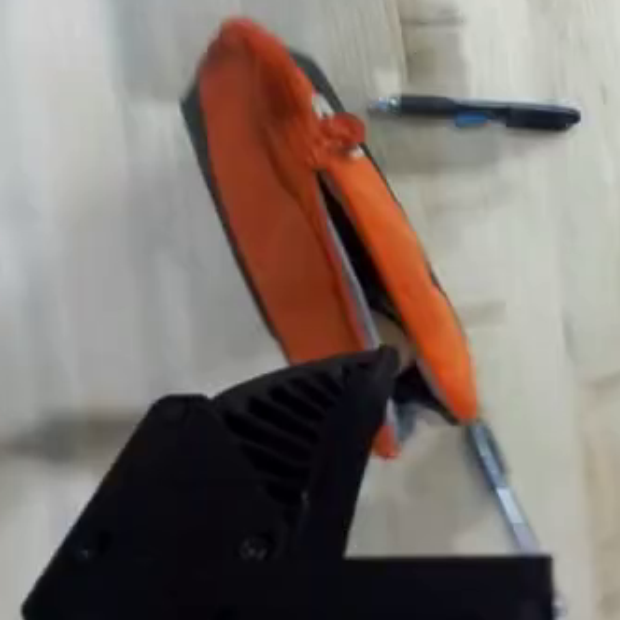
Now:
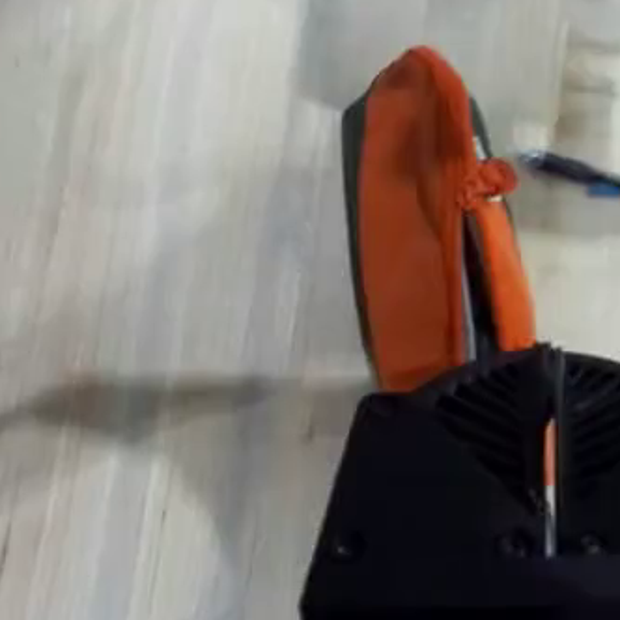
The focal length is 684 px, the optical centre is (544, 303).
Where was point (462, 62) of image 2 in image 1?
[291, 22]
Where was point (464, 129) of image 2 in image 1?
[296, 91]
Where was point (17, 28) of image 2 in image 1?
out of view
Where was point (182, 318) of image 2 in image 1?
[73, 345]
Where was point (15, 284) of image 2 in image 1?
out of view
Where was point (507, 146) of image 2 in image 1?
[360, 97]
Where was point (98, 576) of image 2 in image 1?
hidden
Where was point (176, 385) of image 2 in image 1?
[88, 411]
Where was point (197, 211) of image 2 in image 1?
[56, 237]
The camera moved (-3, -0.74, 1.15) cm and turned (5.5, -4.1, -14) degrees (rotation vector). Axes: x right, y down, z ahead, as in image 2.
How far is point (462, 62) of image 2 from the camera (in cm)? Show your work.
Same point in image 1: (291, 22)
Lens distortion: small
With the camera's turn undone = (291, 22) rotated by (-5.5, 4.1, 14) degrees = (416, 57)
Shift in x = 416 - 462 = -46 px
Pixels from centre = 416 - 544 = -128 px
Depth = (focal length * move right - pixels from centre * move ahead) / shift = (684 * (-3) - (-128) * 1.15) / (-46) = (-2052 - (-147.2)) / (-46) = -1904.8 / (-46) = 41.4 cm
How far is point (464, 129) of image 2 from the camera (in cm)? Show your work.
Same point in image 1: (296, 91)
Lens distortion: small
With the camera's turn undone = (296, 91) rotated by (-5.5, 4.1, 14) degrees = (403, 119)
Shift in x = 403 - 464 = -61 px
Pixels from centre = 403 - 544 = -141 px
Depth = (focal length * move right - pixels from centre * move ahead) / shift = (684 * (-3) - (-141) * 1.15) / (-61) = (-2052 - (-162.15)) / (-61) = -1889.85 / (-61) = 31.0 cm
